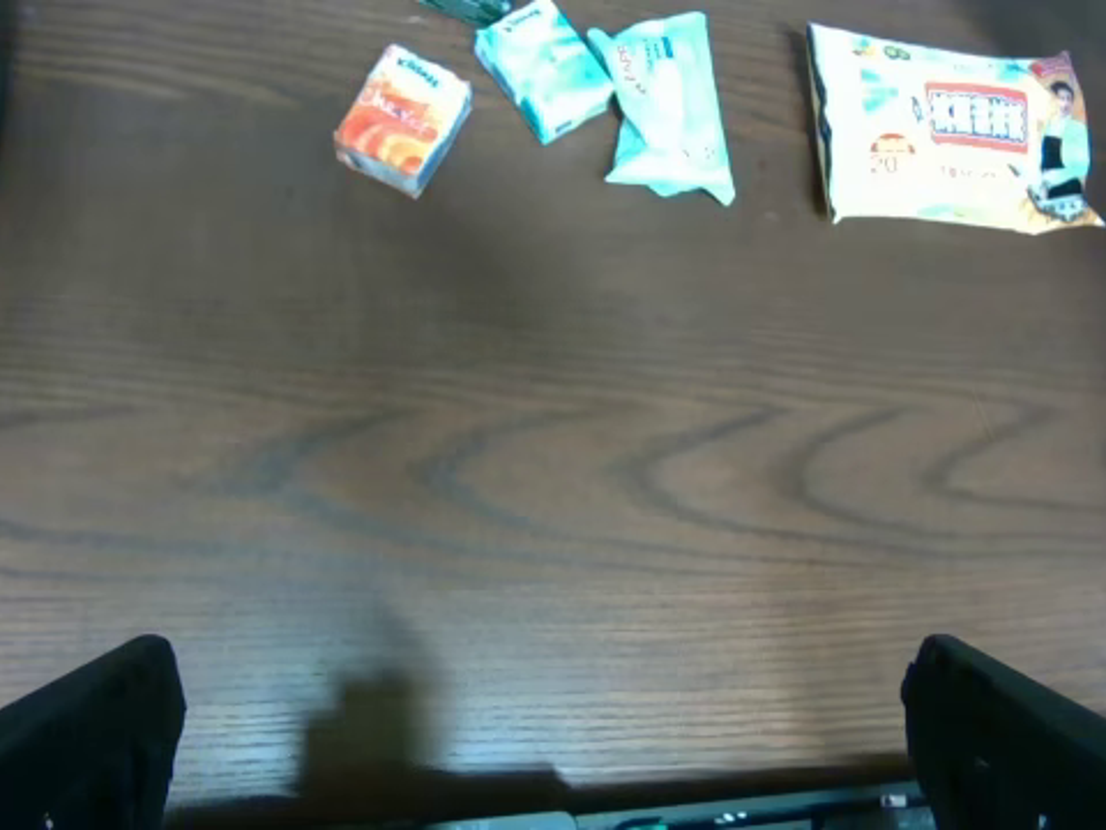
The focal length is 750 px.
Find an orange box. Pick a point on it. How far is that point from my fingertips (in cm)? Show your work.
Where the fingertips would meet: pixel (526, 682), depth: about 9.5 cm
Orange box: pixel (408, 111), depth: about 41.8 cm
Forward = object depth - fingertip depth = 41.8 - 9.5 = 32.3 cm
Right of the fingertips: about -6.9 cm
Down from the fingertips: about -20.5 cm
Total distance = sqrt(forward^2 + right^2 + down^2) = sqrt(32.3^2 + (-6.9)^2 + (-20.5)^2) = 38.9 cm
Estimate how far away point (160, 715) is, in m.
0.094
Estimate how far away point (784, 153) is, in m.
0.491
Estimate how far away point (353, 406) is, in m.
0.406
